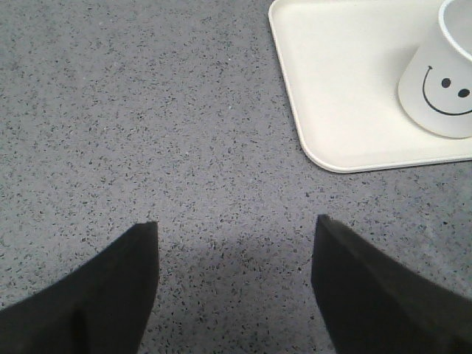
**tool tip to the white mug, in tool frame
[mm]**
Move 166mm right, 26mm up and 204mm forward.

